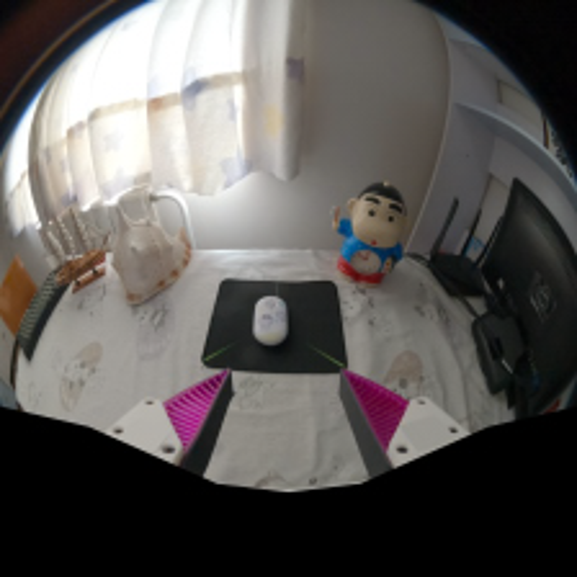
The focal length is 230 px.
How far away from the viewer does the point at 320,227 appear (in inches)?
31.34

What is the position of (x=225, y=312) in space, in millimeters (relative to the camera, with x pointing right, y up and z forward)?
(-123, -49, 425)

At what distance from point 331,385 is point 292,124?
579 millimetres

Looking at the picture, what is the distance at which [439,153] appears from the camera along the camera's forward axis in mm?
518

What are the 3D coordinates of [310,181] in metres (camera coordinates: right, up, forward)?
(0.070, 0.342, 0.670)

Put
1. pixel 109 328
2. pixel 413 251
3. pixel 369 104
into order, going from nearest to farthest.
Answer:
pixel 109 328, pixel 369 104, pixel 413 251

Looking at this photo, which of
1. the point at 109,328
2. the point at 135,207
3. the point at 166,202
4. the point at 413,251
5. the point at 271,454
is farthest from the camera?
the point at 413,251

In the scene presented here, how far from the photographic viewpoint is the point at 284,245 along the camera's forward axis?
85.3 centimetres

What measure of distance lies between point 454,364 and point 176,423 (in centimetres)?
50.7

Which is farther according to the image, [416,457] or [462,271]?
[462,271]

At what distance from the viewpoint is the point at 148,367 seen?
327 mm

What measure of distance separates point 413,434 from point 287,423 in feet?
0.91

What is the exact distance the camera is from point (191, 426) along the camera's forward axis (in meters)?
0.08

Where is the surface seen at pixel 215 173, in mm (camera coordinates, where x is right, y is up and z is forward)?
(-187, 288, 498)

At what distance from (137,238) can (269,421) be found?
1.344ft

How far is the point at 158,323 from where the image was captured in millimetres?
392

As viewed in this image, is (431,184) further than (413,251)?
No

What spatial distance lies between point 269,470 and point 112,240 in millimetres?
582

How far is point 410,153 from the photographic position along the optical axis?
0.56 metres

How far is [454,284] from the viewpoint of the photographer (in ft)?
1.65

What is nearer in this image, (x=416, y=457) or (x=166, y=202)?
(x=416, y=457)

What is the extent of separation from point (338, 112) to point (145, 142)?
1.918 ft

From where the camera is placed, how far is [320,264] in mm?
535
